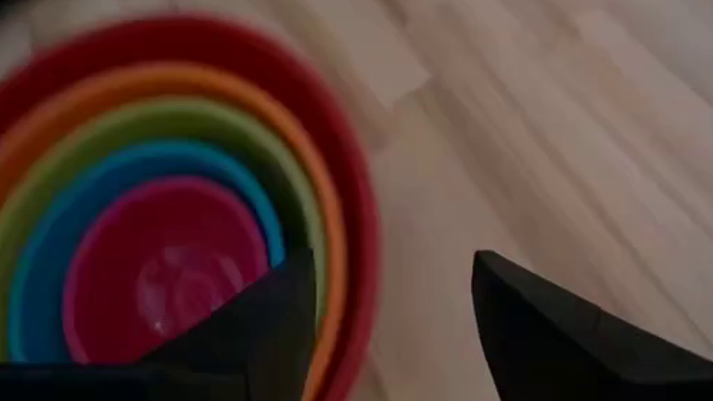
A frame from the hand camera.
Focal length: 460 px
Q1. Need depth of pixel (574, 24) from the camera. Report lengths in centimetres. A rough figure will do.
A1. 31 cm

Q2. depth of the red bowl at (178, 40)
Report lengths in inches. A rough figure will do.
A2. 10 in

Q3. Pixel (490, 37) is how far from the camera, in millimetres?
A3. 322 mm

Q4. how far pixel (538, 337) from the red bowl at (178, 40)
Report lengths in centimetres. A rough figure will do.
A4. 24 cm

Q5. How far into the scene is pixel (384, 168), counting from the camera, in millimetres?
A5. 311 mm

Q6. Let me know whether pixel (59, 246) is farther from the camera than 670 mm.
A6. Nope

